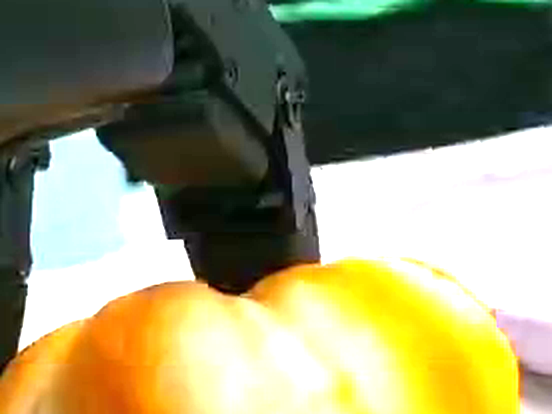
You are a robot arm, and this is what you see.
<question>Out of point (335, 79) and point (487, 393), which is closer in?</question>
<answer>Point (487, 393)</answer>
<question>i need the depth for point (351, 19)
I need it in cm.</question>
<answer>About 94.5 cm</answer>
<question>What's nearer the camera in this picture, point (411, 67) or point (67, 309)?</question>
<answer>Point (67, 309)</answer>
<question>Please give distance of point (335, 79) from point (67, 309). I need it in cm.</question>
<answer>About 67.5 cm</answer>
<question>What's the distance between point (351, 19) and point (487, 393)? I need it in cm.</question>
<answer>About 84.4 cm</answer>
